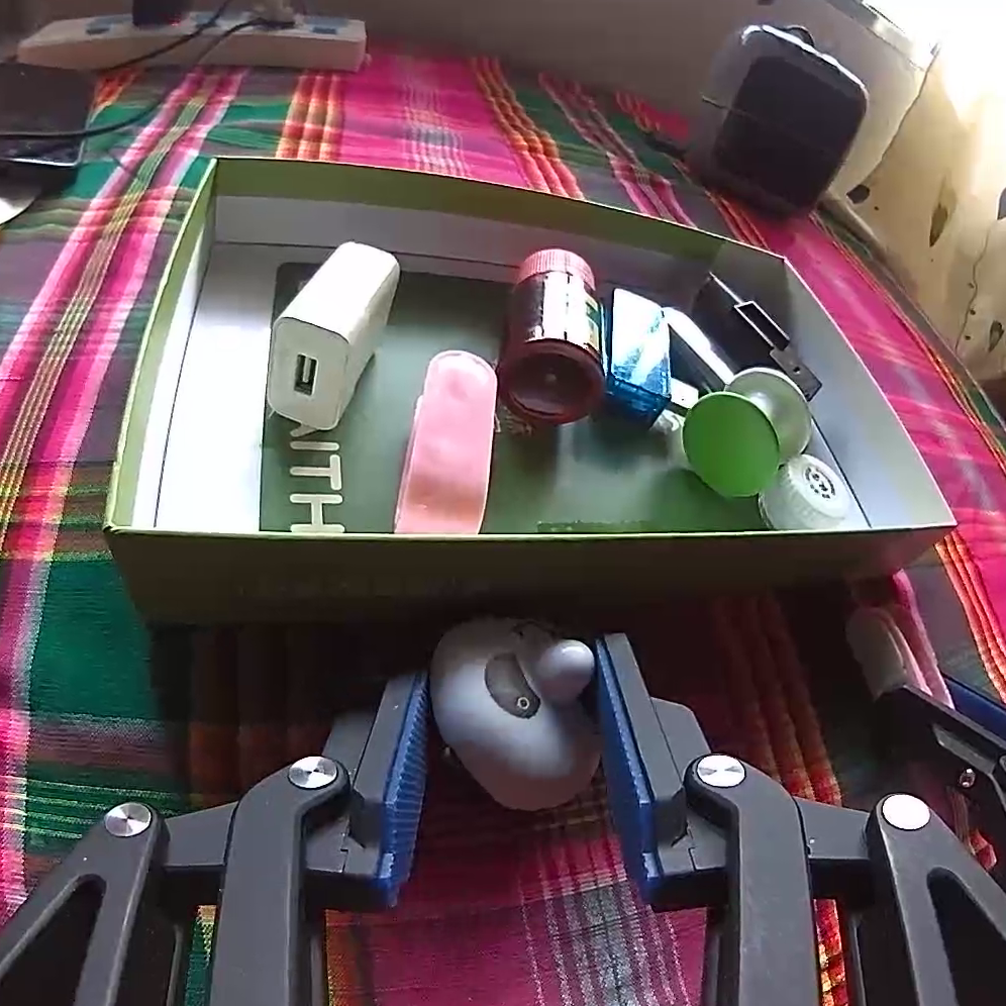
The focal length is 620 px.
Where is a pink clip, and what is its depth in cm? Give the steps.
Location: (450, 437)
Edge pixels: (409, 439), (491, 451)
Apparent size = √((491 − 409)² + (451 − 439)²) = 83 px
Actual size ≈ 1.8 cm
Distance from the camera = focal length × actual size ÷ apparent size = 620 × 1.8 ÷ 83 = 13.4 cm
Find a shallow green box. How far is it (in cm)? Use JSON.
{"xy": [204, 510], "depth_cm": 13.1}
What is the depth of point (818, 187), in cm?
37.9
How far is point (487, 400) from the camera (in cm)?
14.6
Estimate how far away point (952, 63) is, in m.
0.403
